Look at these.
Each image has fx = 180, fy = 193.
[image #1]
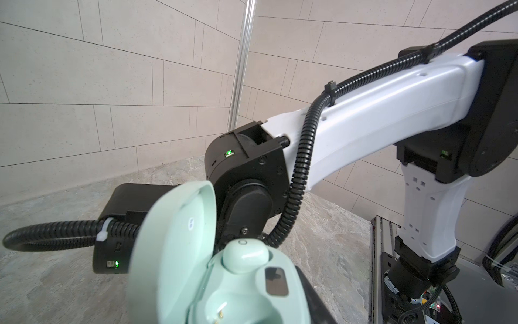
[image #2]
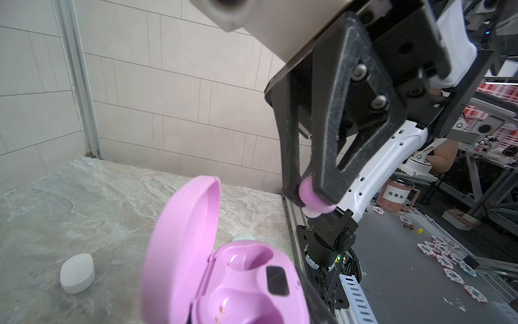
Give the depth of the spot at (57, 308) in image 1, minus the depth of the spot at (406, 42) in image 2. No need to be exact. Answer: 165 millimetres
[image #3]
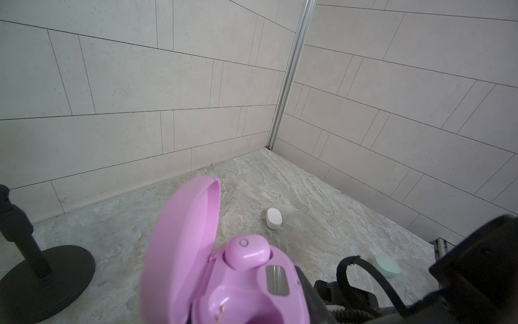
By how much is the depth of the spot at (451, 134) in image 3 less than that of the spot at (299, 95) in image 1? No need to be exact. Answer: 196 millimetres
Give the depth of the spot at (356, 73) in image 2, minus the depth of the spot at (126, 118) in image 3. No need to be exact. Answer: -334 millimetres
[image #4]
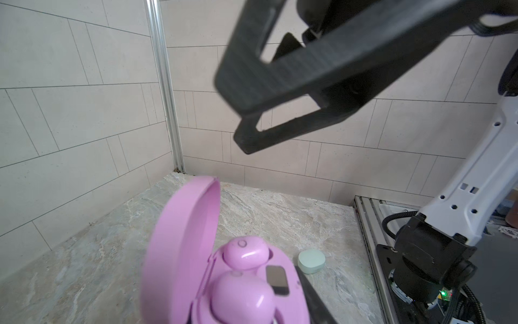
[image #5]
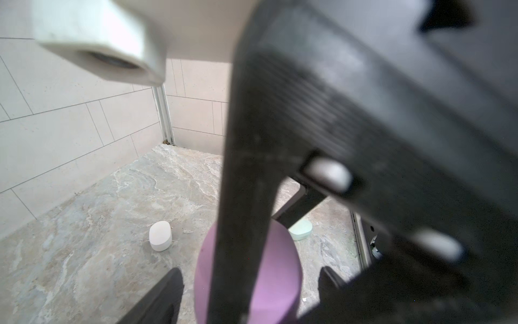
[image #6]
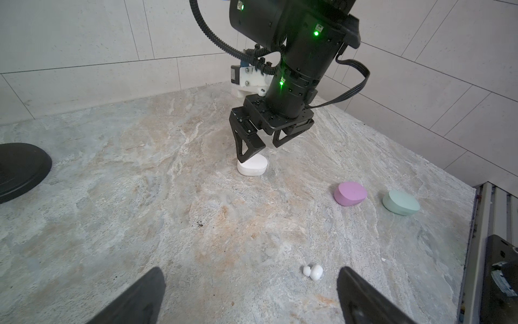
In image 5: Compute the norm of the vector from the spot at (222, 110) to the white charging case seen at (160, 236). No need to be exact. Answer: 465 millimetres
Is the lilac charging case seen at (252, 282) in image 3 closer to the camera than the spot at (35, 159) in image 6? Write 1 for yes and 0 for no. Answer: 1
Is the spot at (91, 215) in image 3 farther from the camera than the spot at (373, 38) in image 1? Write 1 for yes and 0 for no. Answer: 0
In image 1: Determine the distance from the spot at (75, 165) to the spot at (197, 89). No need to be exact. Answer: 447 millimetres
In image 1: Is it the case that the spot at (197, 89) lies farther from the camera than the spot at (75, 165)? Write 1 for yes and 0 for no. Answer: 1
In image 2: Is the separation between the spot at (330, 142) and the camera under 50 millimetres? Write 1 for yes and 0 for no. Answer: 0
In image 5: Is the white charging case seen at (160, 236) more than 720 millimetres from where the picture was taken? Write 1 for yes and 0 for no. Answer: 0
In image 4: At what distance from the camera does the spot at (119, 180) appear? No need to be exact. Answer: 593 millimetres
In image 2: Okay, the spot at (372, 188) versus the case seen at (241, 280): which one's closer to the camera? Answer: the case seen at (241, 280)
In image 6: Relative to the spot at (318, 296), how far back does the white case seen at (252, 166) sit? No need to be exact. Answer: 106 millimetres
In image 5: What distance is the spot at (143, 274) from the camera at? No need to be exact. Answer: 331 millimetres
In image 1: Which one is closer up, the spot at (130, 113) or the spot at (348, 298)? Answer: the spot at (348, 298)
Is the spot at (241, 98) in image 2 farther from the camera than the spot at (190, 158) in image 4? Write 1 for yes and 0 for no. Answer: 0
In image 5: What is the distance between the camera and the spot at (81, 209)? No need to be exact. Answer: 452 millimetres
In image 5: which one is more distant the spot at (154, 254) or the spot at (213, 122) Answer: the spot at (213, 122)
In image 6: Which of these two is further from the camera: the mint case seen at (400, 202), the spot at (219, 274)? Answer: the mint case seen at (400, 202)
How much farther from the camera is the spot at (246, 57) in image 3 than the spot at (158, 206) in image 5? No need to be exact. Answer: 133 millimetres
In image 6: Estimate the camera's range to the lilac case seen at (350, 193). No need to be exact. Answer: 341 millimetres
